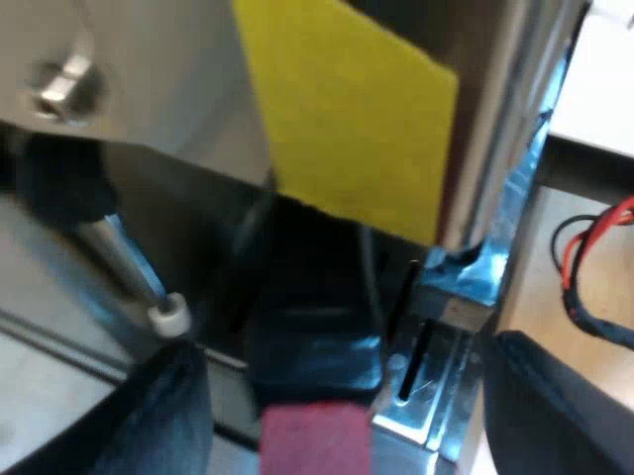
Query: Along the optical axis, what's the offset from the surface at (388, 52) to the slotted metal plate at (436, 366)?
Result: 0.188 m
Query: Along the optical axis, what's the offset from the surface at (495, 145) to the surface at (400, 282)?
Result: 0.203 m
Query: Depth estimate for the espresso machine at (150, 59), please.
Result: 0.082 m
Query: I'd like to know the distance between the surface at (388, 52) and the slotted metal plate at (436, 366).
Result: 0.204 m
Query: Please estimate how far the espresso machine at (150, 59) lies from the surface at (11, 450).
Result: 0.219 m
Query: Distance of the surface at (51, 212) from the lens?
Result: 0.145 m
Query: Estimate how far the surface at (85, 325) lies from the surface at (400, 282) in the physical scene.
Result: 0.140 m
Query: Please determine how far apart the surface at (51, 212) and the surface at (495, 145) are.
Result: 0.114 m
